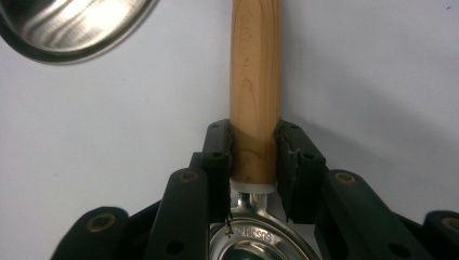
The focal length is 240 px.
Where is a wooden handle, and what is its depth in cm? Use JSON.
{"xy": [256, 46], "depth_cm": 8.9}
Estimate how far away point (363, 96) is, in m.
0.108
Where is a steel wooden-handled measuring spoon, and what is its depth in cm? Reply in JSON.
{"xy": [262, 239], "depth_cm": 9.0}
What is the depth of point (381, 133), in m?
0.106
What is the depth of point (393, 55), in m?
0.106
